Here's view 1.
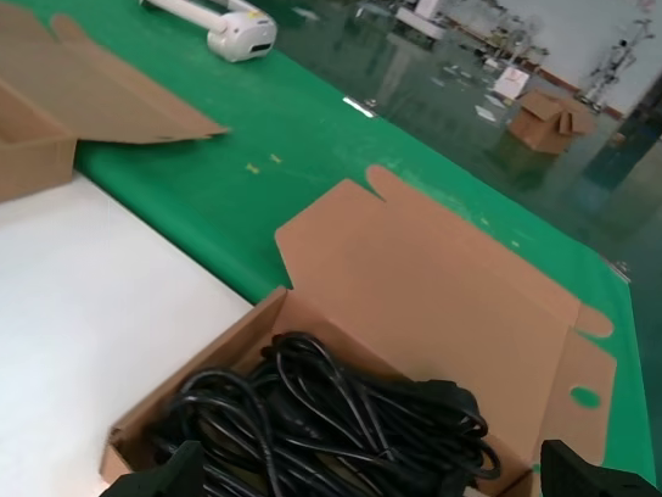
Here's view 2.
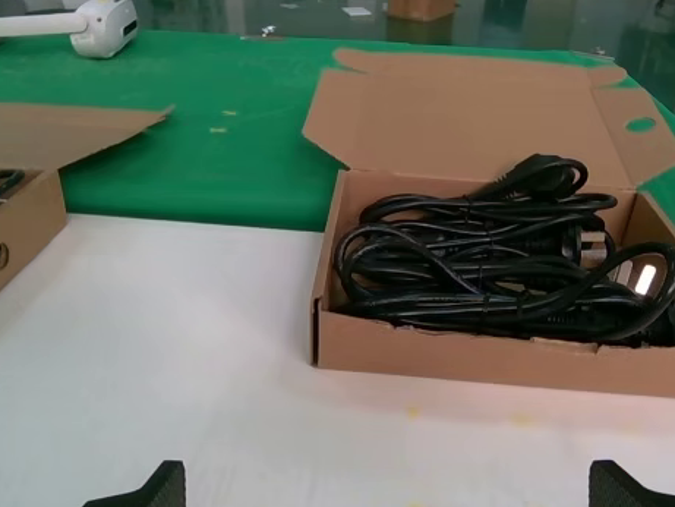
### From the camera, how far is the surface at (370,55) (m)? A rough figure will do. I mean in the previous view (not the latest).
4.2m

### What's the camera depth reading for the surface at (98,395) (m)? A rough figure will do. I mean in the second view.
0.3m

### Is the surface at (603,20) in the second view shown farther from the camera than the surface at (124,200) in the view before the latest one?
Yep

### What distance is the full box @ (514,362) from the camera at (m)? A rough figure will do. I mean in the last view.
0.3m

